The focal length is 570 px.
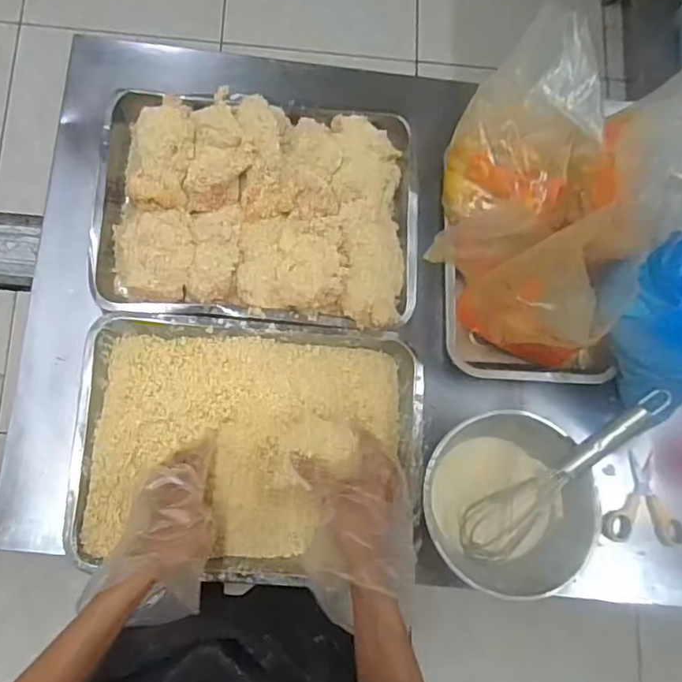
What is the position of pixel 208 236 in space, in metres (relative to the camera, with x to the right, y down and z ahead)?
(-0.159, -0.124, 0.659)

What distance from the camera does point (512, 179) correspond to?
697mm

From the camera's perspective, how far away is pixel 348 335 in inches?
26.78

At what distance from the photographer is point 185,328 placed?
64.1 centimetres

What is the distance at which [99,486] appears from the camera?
60.0 centimetres

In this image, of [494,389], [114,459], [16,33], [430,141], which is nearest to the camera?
[114,459]

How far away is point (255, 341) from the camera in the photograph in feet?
2.139

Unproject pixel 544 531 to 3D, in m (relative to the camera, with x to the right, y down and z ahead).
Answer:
(0.224, 0.217, 0.687)

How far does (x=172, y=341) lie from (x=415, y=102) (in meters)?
0.467

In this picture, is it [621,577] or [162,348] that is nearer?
[162,348]

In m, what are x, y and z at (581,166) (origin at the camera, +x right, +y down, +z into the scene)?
(0.265, -0.197, 0.702)

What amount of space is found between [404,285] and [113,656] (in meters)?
0.500

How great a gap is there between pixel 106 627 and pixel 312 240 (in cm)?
45.0

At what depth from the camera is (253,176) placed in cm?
67.6

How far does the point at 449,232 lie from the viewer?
733 mm

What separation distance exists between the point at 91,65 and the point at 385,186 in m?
0.424

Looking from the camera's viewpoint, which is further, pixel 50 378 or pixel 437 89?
pixel 437 89

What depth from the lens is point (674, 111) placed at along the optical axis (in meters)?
0.658

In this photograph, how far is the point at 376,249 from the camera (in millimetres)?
685

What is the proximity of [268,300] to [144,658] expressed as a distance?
0.392 m

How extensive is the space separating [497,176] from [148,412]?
1.598 feet

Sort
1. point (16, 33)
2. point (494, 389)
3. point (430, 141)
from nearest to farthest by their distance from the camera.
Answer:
point (494, 389), point (430, 141), point (16, 33)

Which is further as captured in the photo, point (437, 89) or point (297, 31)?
point (297, 31)
